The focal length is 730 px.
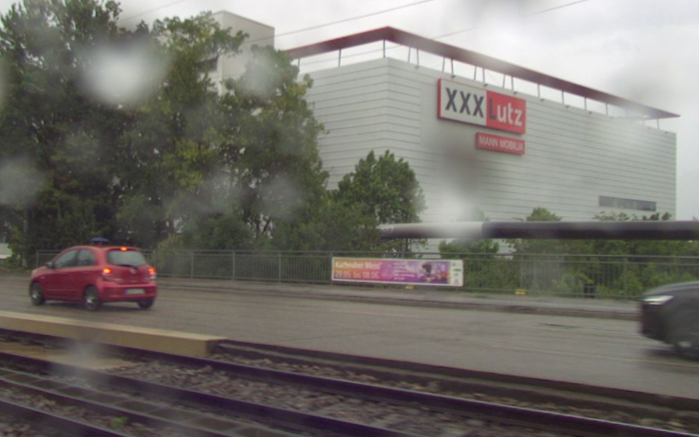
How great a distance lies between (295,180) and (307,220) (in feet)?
6.89

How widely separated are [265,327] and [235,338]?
1.64 metres

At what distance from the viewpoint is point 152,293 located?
15.0 metres

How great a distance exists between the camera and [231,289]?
78.1ft

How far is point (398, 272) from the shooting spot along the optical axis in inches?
961

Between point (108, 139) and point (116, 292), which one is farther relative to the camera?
point (108, 139)

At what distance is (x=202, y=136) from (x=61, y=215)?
820 centimetres

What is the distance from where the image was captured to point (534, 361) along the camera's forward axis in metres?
10.2

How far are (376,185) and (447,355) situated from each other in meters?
37.8

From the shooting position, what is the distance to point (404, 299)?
20.2 meters

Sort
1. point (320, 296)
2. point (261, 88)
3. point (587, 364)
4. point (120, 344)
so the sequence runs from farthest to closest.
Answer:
point (261, 88), point (320, 296), point (120, 344), point (587, 364)

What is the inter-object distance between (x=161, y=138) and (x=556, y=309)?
88.8 feet

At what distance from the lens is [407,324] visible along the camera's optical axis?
14387mm

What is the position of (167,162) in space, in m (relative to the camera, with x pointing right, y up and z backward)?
(-8.95, 2.66, -34.86)

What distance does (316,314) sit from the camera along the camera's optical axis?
16.2 m

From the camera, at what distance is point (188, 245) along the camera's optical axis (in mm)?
31304

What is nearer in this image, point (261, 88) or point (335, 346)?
point (335, 346)

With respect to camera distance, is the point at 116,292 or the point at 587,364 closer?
the point at 587,364

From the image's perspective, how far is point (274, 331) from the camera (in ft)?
40.6

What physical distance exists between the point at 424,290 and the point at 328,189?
18.0m

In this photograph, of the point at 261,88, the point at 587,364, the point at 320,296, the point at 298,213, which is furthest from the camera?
the point at 261,88

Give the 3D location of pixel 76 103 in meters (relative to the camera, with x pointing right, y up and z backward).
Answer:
(-14.85, 6.15, -38.18)

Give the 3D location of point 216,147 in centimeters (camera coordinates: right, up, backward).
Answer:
(-632, 329, -3414)
